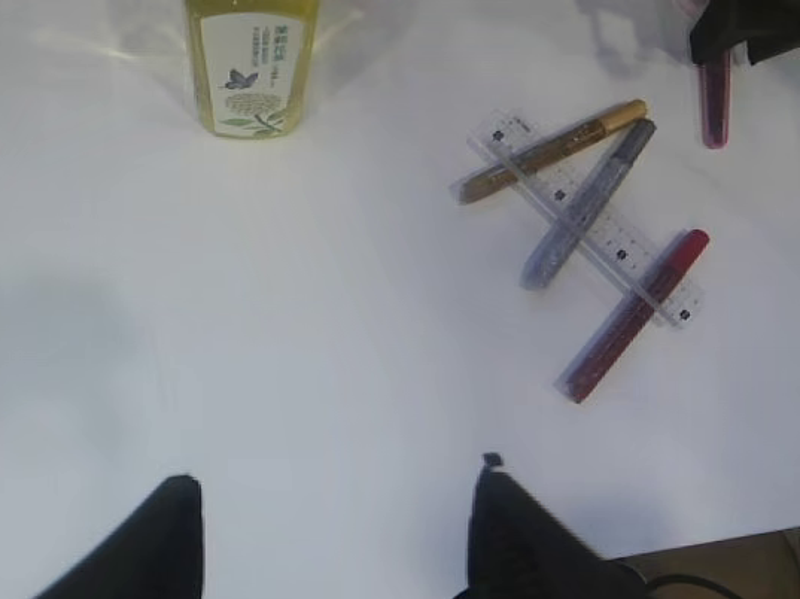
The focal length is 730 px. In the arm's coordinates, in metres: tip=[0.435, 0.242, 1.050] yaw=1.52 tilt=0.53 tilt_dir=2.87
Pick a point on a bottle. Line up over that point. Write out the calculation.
Bottle: at (252, 69)
Going straight down, the gripper lands at: (264, 470)
Gap right in the picture ≈ -0.013 m
Gap up in the picture ≈ 0.188 m
Picture right, in the arm's axes = (cos(yaw), sin(yaw)) = (cos(1.52), sin(1.52)) = (0.051, 0.999)
Picture up, in the arm's axes = (-sin(yaw), cos(yaw)) = (-0.999, 0.051)
Move = gap right * picture right + gap up * picture up = -0.013 * (0.051, 0.999) + 0.188 * (-0.999, 0.051) = (-0.188, -0.003) m
Target = tip + move = (0.435, 0.242) + (-0.188, -0.003) = (0.247, 0.239) m
Distance to move = sqrt((-0.188)^2 + (-0.003)^2) = 0.188 m
Already lined up (within 0.02 m)? 0.188 >= 0.02, so no
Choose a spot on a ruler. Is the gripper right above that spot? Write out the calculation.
Ruler: at (611, 237)
Going straight down, the gripper lands at: (264, 470)
Gap right in the picture ≈ 0.207 m
Gap up in the picture ≈ 0.140 m
Picture right, in the arm's axes = (cos(yaw), sin(yaw)) = (cos(1.52), sin(1.52)) = (0.051, 0.999)
Picture up, in the arm's axes = (-sin(yaw), cos(yaw)) = (-0.999, 0.051)
Move = gap right * picture right + gap up * picture up = 0.207 * (0.051, 0.999) + 0.140 * (-0.999, 0.051) = (-0.129, 0.214) m
Target = tip + move = (0.435, 0.242) + (-0.129, 0.214) = (0.306, 0.456) m
Distance to move = sqrt((-0.129)^2 + 0.214^2) = 0.250 m
Lined up (within 0.02 m)? 0.250 >= 0.02, so no
